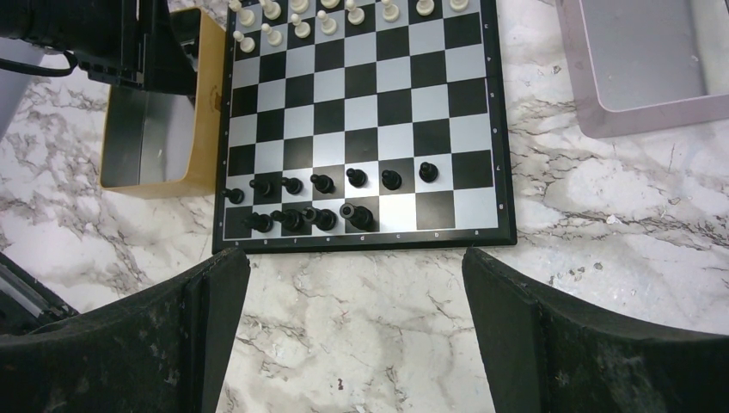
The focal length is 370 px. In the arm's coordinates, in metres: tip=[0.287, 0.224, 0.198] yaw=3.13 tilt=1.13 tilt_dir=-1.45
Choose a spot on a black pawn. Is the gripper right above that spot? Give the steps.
Black pawn: pixel (390, 176)
Spot straight below the gripper: (422, 278)
Gap right in the image ≈ -0.018 m
Gap up in the image ≈ 0.082 m
Image right, in the arm's axes = (cos(yaw), sin(yaw)) = (cos(3.13), sin(3.13)) = (-1.000, 0.012)
Image up, in the arm's axes = (-sin(yaw), cos(yaw)) = (-0.012, -1.000)
Move = gap right × image right + gap up × image up = -0.018 × (-1.000, 0.012) + 0.082 × (-0.012, -1.000) = (0.017, -0.082) m
Target = tip + move = (0.287, 0.224) + (0.017, -0.082) = (0.304, 0.142) m
Length of the move = √(0.017² + (-0.082)²) = 0.084 m
Lined up (within 0.02 m)? 0.084 ≥ 0.02, so no
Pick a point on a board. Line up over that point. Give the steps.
Board: pixel (373, 98)
Spot straight below the gripper: (422, 278)
Gap right in the image ≈ -0.034 m
Gap up in the image ≈ 0.162 m
Image right, in the arm's axes = (cos(yaw), sin(yaw)) = (cos(3.13), sin(3.13)) = (-1.000, 0.012)
Image up, in the arm's axes = (-sin(yaw), cos(yaw)) = (-0.012, -1.000)
Move = gap right × image right + gap up × image up = -0.034 × (-1.000, 0.012) + 0.162 × (-0.012, -1.000) = (0.032, -0.162) m
Target = tip + move = (0.287, 0.224) + (0.032, -0.162) = (0.319, 0.062) m
Length of the move = √(0.032² + (-0.162)²) = 0.165 m
Lined up before moving (within 0.02 m)? 0.165 ≥ 0.02, so no
